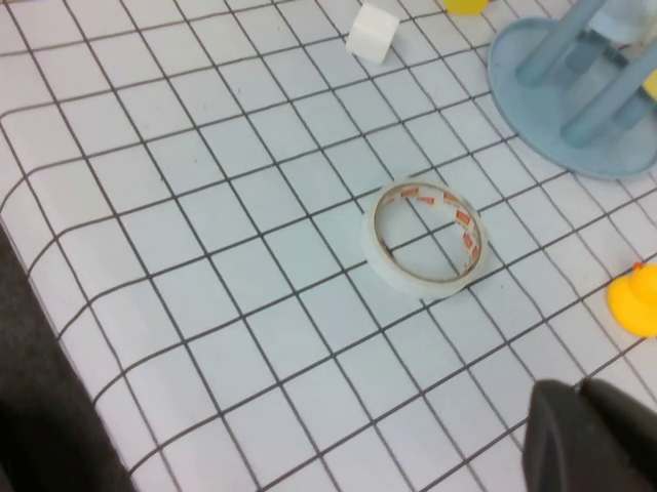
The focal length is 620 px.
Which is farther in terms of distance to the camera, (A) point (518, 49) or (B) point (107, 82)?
(A) point (518, 49)

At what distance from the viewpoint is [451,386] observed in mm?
393

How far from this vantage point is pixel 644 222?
1.661 feet

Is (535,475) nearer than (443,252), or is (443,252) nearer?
(535,475)

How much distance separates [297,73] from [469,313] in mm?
221

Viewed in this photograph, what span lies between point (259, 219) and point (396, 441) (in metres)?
0.164

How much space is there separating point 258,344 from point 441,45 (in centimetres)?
31.8

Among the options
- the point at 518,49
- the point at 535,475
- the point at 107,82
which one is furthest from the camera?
the point at 518,49

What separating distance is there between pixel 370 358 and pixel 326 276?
0.060 metres

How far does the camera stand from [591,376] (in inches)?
16.77

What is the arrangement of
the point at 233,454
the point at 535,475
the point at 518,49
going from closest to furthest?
the point at 535,475 < the point at 233,454 < the point at 518,49

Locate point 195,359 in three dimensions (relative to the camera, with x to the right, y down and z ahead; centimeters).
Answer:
(-7.2, 6.0, 35.6)

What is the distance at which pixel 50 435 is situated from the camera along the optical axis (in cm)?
98.8

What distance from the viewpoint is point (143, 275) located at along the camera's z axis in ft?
1.213

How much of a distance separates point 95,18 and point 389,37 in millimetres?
218

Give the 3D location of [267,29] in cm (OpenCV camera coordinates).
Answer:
(-4.2, -17.6, 48.6)

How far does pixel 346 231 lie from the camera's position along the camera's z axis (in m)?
0.423

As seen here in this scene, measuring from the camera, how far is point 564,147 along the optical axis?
0.514 m

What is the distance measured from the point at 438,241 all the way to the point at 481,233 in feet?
0.099

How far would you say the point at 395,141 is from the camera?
0.471 m

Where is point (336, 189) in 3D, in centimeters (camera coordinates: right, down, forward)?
(1.1, -4.6, 43.7)

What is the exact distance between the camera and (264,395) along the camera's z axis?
358 mm

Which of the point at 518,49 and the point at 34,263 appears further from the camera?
the point at 518,49
